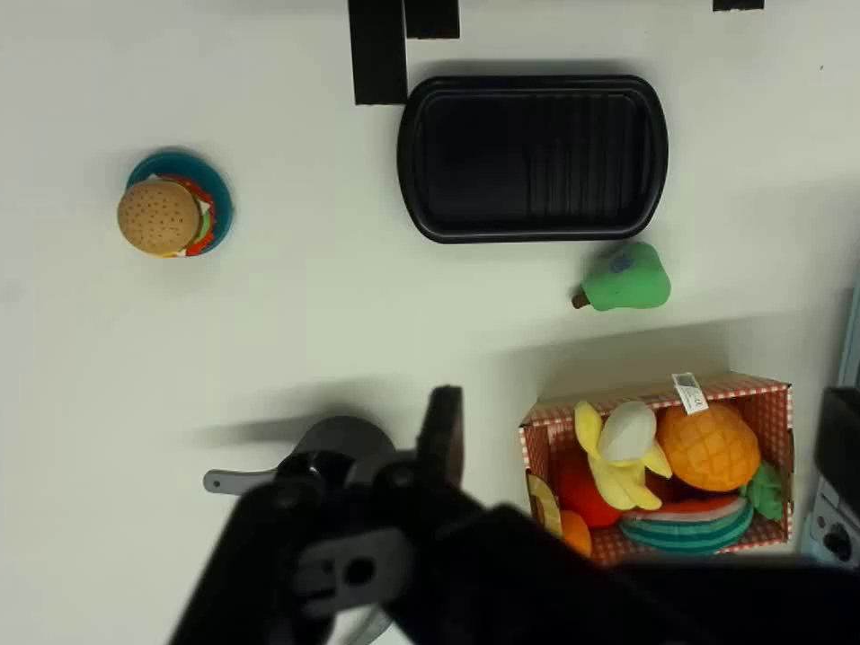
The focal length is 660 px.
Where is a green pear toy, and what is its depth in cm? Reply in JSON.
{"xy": [629, 278], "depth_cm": 63.9}
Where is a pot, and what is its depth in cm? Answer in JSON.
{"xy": [344, 437], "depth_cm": 65.6}
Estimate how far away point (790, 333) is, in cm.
73.2
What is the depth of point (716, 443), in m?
0.621
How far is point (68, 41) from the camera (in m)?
0.589
